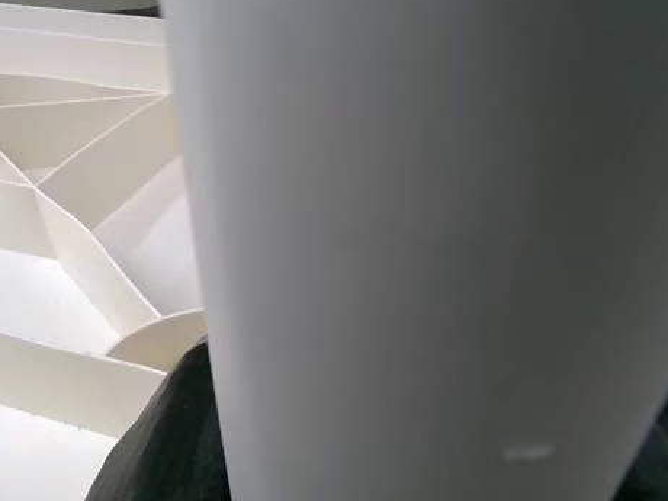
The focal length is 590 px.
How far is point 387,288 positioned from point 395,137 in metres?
0.01

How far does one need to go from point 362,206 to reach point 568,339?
0.071 feet

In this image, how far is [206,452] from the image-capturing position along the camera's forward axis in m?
0.06

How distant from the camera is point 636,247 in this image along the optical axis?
1.85 inches

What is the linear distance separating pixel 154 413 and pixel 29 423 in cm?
11.5

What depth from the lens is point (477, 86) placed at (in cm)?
4.1

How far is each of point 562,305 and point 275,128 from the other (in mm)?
28

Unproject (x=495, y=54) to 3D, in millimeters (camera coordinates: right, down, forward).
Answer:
(11, -13, 40)

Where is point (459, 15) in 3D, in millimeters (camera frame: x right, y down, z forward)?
(8, -15, 39)

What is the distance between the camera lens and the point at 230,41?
0.04 m

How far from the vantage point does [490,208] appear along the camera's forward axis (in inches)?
1.76

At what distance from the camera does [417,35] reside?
40 millimetres

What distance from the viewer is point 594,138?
0.04m

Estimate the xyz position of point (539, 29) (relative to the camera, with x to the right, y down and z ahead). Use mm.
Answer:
(13, -14, 39)

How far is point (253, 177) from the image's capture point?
49 millimetres

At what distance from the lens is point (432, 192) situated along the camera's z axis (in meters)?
0.04

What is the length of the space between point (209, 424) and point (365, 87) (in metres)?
0.04
